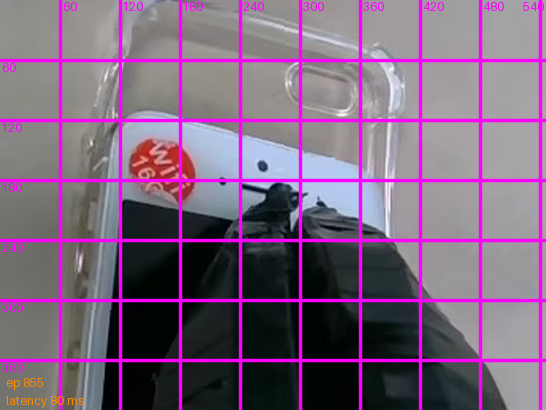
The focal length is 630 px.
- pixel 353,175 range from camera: 112 mm.
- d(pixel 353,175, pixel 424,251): 25 mm.
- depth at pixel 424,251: 126 mm.
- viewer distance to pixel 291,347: 63 mm.
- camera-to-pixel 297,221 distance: 95 mm.
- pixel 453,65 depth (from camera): 135 mm.
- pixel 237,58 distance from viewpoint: 113 mm.
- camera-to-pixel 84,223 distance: 96 mm.
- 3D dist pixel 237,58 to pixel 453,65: 50 mm.
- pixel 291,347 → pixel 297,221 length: 34 mm.
